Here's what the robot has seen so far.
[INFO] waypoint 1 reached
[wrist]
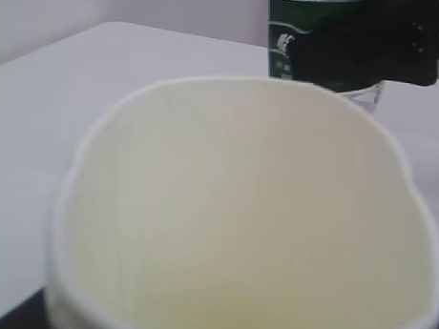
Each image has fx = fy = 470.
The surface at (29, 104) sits forty-five centimetres from the camera.
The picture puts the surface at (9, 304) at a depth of twenty-six centimetres.
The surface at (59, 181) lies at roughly thirty-five centimetres from the camera.
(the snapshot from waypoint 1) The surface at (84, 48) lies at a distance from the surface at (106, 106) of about sixteen centimetres.
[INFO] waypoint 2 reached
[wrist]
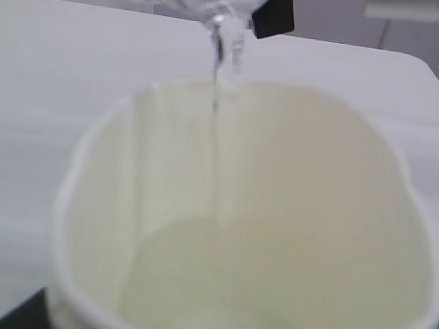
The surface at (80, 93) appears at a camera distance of thirty-four centimetres.
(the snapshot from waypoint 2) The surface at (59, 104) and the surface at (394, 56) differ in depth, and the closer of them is the surface at (59, 104).
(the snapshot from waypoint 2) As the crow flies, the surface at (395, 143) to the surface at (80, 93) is twenty-two centimetres.
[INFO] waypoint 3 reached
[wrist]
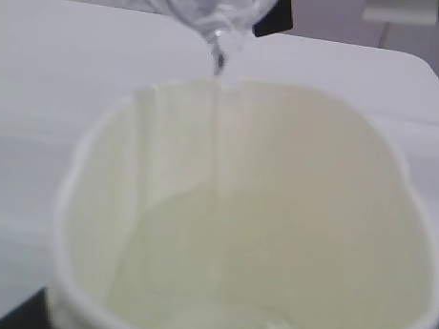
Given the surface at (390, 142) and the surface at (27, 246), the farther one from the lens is the surface at (390, 142).
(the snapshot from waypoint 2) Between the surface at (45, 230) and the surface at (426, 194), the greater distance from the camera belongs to the surface at (426, 194).
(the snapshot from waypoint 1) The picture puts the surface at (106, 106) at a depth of forty-six centimetres.
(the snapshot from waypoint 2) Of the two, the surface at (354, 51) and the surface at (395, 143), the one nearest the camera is the surface at (395, 143).
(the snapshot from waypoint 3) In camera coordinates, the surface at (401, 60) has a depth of forty-eight centimetres.
